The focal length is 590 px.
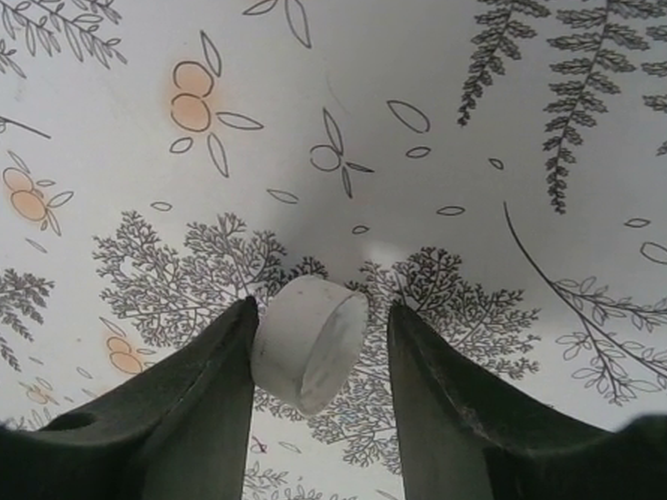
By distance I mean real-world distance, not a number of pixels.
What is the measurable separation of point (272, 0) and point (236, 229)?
56 millimetres

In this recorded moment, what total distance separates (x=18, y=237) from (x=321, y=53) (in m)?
0.108

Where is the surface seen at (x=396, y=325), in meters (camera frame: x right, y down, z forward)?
(0.013, 0.016, 0.127)

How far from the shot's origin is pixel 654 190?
0.115 metres

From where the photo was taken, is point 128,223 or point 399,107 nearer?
point 399,107

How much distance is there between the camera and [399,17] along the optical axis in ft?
0.352

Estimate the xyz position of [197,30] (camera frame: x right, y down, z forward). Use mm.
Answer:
(-28, -44, 118)

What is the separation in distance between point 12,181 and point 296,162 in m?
0.081

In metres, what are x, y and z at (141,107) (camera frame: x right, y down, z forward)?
(-0.043, -0.032, 0.132)

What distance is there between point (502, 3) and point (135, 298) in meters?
0.124

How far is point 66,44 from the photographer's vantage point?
0.127 meters

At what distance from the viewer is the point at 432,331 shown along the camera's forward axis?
12.0cm

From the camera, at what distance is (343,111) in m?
0.121

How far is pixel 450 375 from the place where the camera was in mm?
96

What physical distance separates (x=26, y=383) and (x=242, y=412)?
131 mm

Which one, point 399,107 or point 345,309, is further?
point 345,309

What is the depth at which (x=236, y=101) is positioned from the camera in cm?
12.5

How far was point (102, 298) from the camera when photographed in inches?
6.84

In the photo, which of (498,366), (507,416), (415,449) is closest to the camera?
(507,416)

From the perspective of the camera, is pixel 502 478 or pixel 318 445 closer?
pixel 502 478

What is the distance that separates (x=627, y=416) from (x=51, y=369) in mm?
180

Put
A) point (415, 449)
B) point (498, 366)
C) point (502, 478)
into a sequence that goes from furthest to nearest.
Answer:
point (498, 366) → point (415, 449) → point (502, 478)

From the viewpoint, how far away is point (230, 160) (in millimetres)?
135
